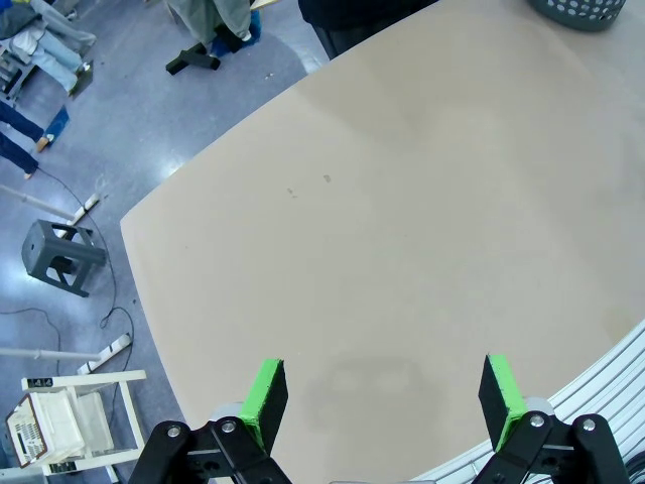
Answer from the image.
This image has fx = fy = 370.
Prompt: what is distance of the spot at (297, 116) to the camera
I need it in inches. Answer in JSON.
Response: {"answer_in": 21.1}

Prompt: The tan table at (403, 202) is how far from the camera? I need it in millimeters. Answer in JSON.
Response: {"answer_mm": 453}

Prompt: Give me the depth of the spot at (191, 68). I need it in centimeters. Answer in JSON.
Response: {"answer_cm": 193.9}

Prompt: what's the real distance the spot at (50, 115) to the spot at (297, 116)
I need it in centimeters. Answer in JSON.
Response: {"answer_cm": 326.6}

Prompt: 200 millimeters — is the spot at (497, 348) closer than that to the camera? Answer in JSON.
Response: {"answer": false}

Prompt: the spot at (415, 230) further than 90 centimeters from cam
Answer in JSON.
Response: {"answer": false}

